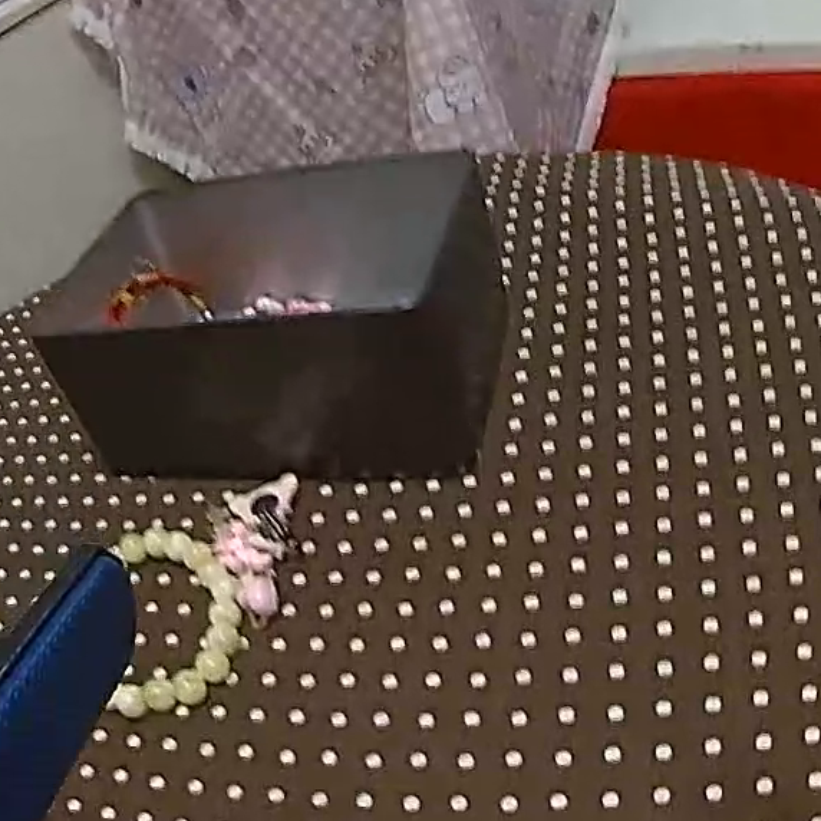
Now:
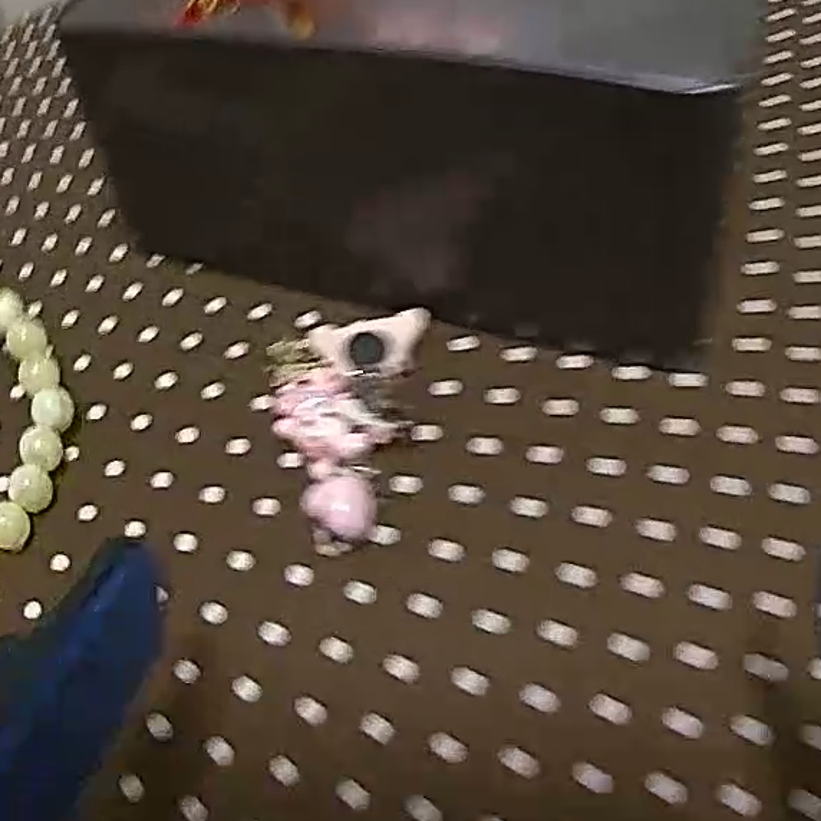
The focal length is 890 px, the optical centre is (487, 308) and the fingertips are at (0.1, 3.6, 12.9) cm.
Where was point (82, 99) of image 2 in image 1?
[54, 377]
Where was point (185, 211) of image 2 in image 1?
[140, 442]
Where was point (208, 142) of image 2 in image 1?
[146, 395]
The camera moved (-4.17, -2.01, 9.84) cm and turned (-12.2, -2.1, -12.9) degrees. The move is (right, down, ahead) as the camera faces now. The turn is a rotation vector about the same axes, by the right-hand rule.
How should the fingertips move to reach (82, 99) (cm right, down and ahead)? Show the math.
In image 1: (54, 377)
Lens distortion: too large to triangulate
Estimated depth ≈ 17.9 cm
Right of the camera ≈ -9.0 cm
Down from the camera ≈ -4.6 cm
Offset = (right, down, depth) - fingertips = (-9.0, -4.6, 17.9) - (0.1, 3.6, 12.9) = (-9.1, -8.2, 5.0) cm
If I closed now, would that point be between the fingertips? no
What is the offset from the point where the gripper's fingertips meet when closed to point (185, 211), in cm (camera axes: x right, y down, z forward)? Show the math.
In image 1: (140, 442)
Lens distortion: too large to triangulate
Estimated depth ≈ 19.5 cm
Right of the camera ≈ -6.9 cm
Down from the camera ≈ -2.2 cm
Offset = (right, down, depth) - fingertips = (-6.9, -2.2, 19.5) - (0.1, 3.6, 12.9) = (-7.0, -5.8, 6.6) cm
If I closed now, would that point be between the fingertips? no
